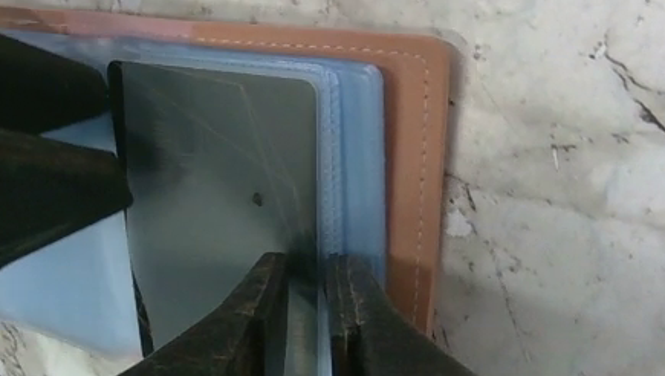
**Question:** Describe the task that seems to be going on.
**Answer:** A flat dark card is being handled at a blue sleeve, seemingly to slide it in or out.

**Question:** How far into the scene is the holder located at (x=415, y=165), counting from the camera in mm?
**Answer:** About 141 millimetres.

**Question:** From the camera, how far is the card located at (x=216, y=181) in mm?
**Answer:** Somewhere near 157 millimetres.

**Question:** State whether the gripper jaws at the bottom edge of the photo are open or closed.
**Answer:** Slightly open

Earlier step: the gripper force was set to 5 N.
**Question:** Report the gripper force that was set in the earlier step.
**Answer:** 5 N

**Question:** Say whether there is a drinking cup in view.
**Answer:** No, there is no drinking cup in view.

